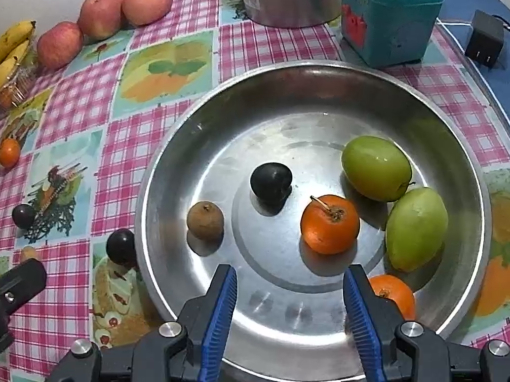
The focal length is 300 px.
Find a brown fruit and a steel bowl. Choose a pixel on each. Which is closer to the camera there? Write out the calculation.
Brown fruit: at (204, 217), depth ≈ 19.1 cm
Steel bowl: at (294, 115), depth ≈ 24.4 cm
Compare the depths: 19.1 < 24.4
Closer to the camera: brown fruit
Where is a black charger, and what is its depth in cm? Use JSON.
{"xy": [487, 39], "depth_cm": 23.8}
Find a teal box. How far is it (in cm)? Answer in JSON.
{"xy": [388, 19], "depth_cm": 21.2}
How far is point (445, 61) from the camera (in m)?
0.270
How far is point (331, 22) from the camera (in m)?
0.311
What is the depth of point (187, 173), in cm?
21.9
